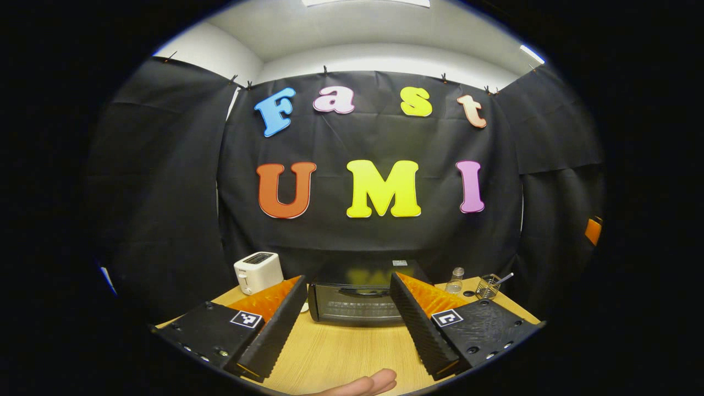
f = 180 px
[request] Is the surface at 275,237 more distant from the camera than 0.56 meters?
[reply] yep
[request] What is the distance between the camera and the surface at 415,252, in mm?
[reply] Its depth is about 709 millimeters.
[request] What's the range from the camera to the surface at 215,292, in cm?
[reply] It's about 59.6 centimeters away.
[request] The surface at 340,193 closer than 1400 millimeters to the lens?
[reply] yep
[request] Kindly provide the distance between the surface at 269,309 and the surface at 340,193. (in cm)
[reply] My estimate is 69.7 centimeters.
